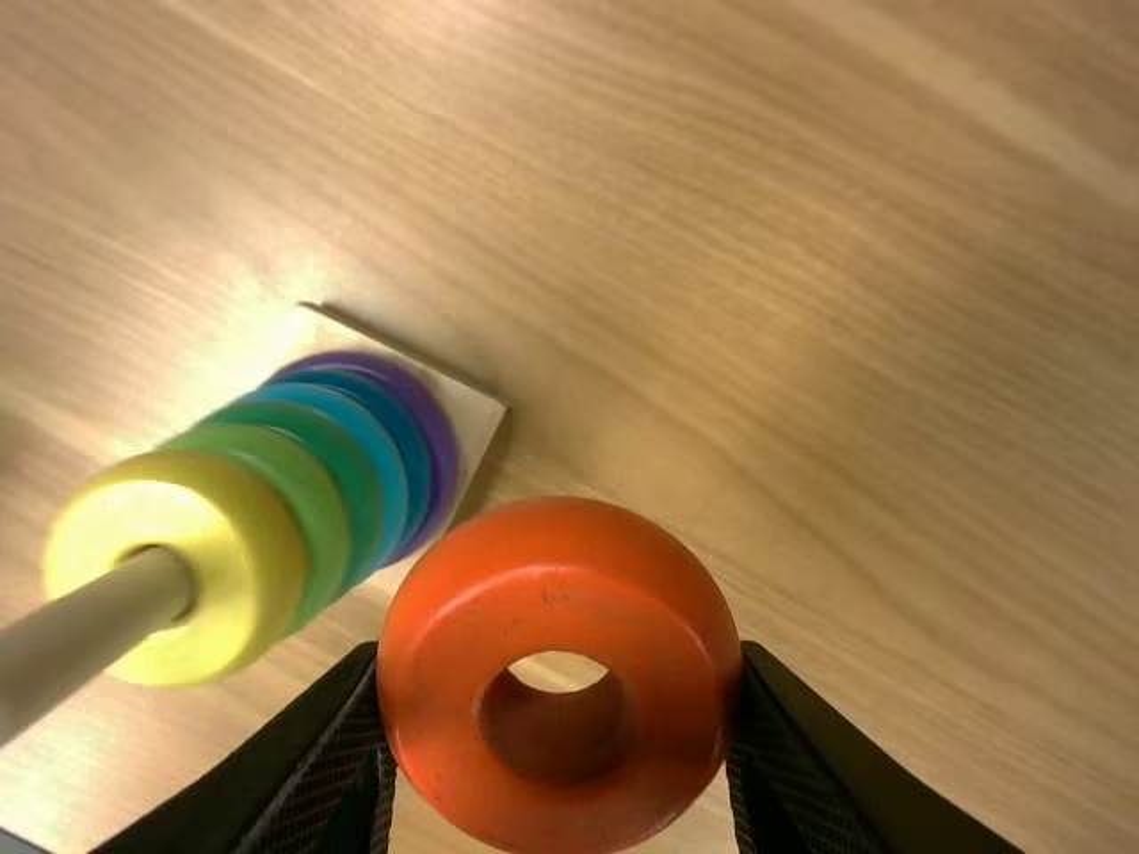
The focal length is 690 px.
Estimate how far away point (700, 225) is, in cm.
25.5
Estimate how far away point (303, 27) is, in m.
0.246
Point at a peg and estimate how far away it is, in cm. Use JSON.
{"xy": [91, 632], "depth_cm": 10.7}
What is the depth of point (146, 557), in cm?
12.7
